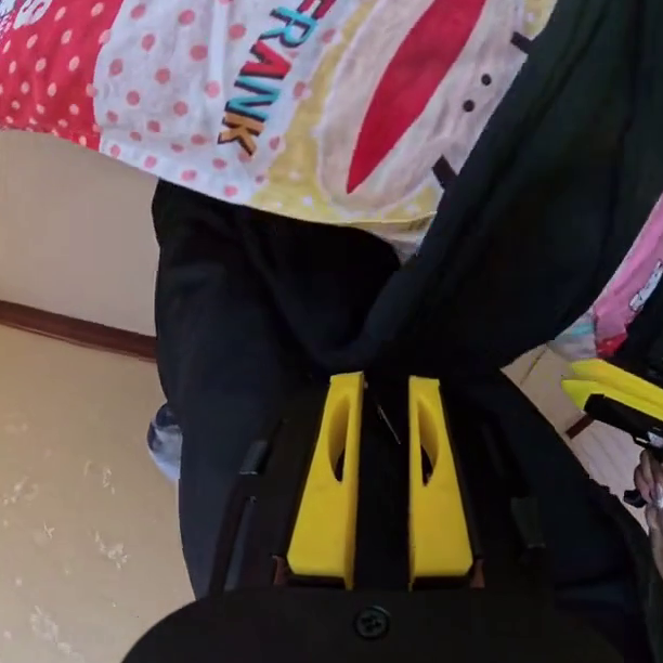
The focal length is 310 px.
[INFO] camera depth of pixel <308, 198>: 182 mm
[INFO] range to pixel <272, 519>: 66 mm
[INFO] less depth (pixel <276, 522> vs pixel <285, 605>): Pixel <285, 605>
[INFO] d(pixel <502, 515>, pixel <276, 522>): 57 mm
